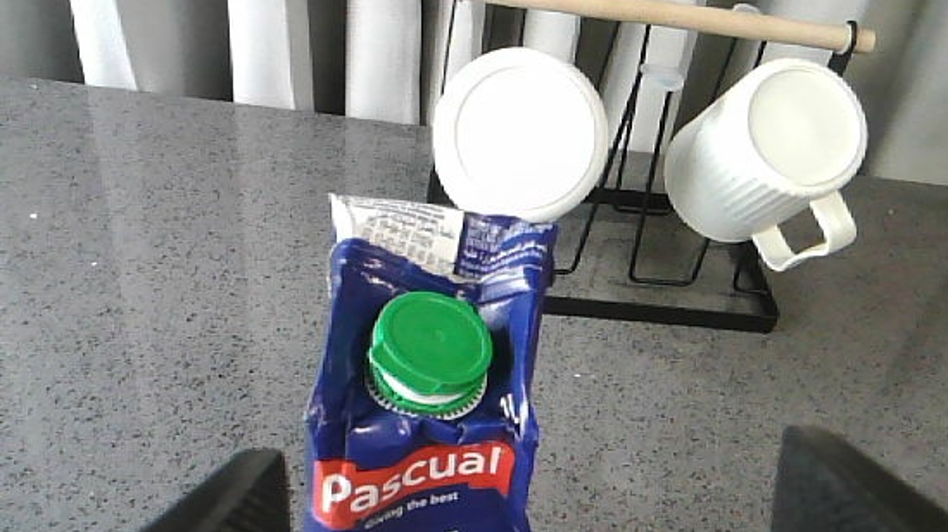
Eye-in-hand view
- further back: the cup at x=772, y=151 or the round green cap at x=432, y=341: The cup
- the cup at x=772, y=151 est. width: 11.3 centimeters
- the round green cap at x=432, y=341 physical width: 3.0 centimeters
